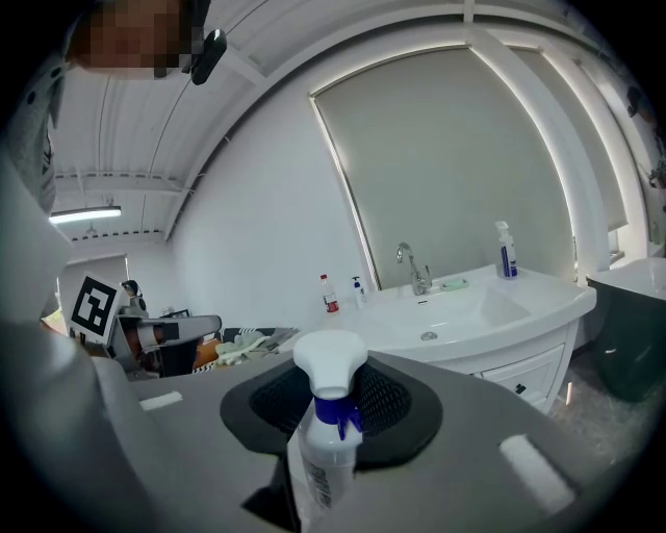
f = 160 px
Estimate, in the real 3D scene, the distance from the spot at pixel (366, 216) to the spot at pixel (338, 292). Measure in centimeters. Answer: 51.1 cm.
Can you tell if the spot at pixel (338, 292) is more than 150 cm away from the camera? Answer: No.
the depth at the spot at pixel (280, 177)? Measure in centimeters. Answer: 101.2 cm.
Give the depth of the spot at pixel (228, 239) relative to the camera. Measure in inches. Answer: 54.9 in.
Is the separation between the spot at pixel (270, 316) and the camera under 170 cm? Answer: Yes.
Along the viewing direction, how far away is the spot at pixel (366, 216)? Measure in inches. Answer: 37.8 in.
